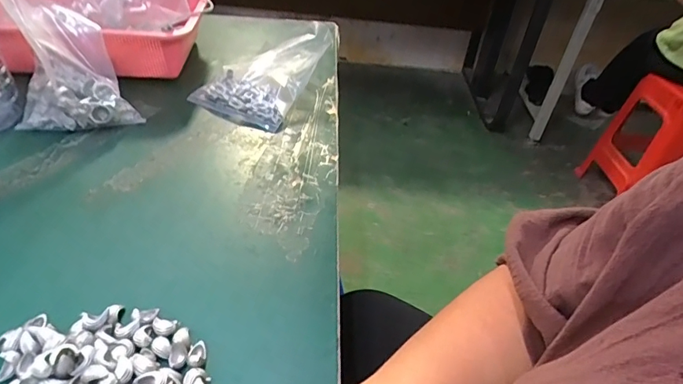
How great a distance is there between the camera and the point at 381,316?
1.808 ft

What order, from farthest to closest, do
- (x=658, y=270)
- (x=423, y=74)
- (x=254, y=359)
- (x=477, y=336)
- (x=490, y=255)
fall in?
(x=423, y=74)
(x=490, y=255)
(x=254, y=359)
(x=477, y=336)
(x=658, y=270)

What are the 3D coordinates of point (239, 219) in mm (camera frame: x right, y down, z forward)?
(-101, 27, 445)

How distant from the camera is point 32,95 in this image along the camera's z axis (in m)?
0.535

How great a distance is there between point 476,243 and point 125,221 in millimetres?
1250

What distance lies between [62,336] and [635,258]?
0.360 metres

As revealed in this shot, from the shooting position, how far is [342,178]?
1636 millimetres

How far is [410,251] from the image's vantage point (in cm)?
141.9

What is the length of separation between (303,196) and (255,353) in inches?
7.14

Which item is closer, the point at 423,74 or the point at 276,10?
the point at 276,10

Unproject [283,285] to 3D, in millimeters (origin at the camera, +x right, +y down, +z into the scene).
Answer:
(-50, 81, 388)

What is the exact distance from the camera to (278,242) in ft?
1.391

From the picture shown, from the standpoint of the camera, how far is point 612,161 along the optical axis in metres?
1.672

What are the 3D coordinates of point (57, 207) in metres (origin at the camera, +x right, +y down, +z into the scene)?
(-0.277, 0.016, 0.437)

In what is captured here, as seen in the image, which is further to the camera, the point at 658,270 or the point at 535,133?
the point at 535,133

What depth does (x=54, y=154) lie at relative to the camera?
0.502m

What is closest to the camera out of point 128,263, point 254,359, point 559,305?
point 559,305

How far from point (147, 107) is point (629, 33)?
2364mm

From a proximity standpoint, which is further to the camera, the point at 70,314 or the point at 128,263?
the point at 128,263

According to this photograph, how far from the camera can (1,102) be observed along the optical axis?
20.95 inches

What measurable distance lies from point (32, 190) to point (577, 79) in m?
2.671

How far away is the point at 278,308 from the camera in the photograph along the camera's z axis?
14.61 inches

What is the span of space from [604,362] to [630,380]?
14 mm
